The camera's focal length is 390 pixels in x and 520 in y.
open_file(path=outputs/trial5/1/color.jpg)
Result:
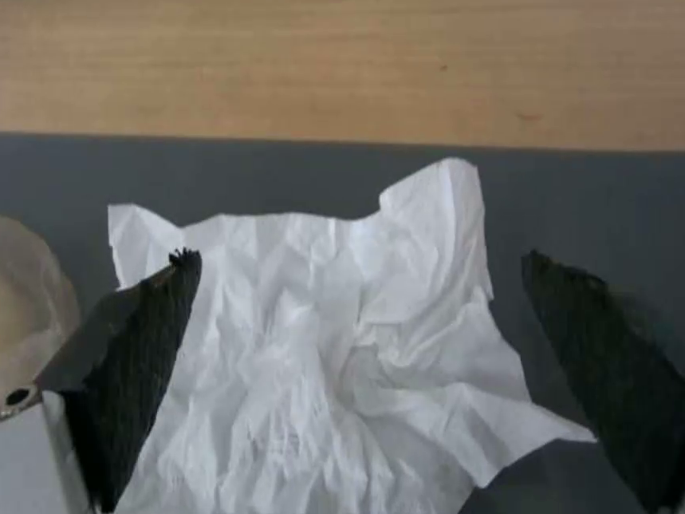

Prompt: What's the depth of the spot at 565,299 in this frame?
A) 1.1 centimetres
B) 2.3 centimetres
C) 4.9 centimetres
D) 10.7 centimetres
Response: D

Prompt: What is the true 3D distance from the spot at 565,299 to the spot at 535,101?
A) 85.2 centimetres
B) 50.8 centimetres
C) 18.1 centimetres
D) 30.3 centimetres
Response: C

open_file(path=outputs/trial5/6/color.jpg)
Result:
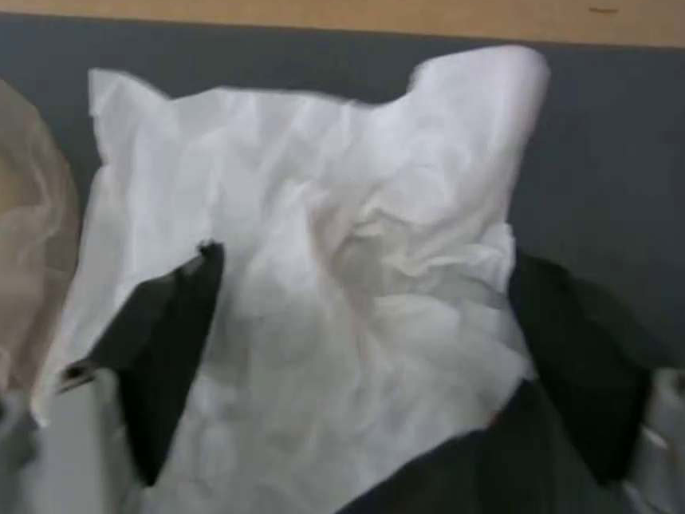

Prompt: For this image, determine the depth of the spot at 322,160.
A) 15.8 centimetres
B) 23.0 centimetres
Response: A

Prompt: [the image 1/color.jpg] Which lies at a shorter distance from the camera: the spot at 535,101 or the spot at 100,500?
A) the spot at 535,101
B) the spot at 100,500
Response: B

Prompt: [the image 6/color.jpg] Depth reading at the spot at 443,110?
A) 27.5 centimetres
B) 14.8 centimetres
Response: B

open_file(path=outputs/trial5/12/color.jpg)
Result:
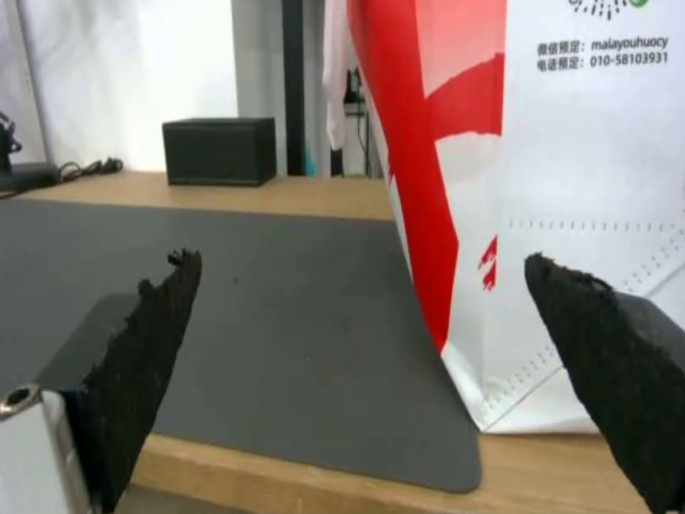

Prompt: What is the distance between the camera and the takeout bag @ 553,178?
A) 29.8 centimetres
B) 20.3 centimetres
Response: B

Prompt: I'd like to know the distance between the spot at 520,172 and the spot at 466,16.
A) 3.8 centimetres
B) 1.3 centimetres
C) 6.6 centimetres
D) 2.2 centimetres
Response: C

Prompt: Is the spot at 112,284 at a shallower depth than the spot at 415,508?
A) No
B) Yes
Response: A

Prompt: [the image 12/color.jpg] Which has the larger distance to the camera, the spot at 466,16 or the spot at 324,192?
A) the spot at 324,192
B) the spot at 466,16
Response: A

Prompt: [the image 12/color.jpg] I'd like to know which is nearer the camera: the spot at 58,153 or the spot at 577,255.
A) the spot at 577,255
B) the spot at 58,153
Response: A

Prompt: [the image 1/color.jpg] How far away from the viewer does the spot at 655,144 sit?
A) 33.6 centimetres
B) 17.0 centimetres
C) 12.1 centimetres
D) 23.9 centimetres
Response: D

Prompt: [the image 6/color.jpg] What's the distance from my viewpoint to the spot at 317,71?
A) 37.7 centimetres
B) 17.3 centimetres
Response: B

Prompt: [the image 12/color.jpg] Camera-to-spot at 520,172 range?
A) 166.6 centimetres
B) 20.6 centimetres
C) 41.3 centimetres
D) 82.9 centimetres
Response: B

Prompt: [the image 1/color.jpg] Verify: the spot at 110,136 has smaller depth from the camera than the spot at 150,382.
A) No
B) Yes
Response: A

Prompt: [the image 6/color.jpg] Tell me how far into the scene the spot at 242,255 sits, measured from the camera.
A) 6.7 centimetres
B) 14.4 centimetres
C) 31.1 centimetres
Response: B

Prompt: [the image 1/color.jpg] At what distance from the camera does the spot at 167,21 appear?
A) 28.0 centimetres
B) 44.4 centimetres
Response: A

